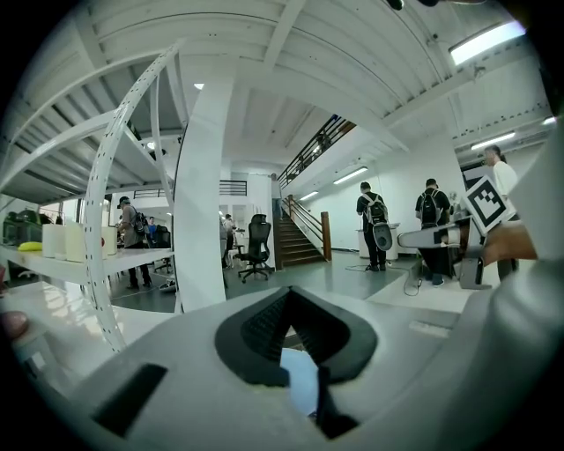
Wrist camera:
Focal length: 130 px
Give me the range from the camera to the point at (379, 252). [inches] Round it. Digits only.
83
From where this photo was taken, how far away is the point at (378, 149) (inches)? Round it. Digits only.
101
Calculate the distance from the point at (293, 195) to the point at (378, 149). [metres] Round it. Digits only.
3.62
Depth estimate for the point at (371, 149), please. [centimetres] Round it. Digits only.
259
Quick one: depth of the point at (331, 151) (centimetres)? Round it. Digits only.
295
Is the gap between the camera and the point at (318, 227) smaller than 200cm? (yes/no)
No
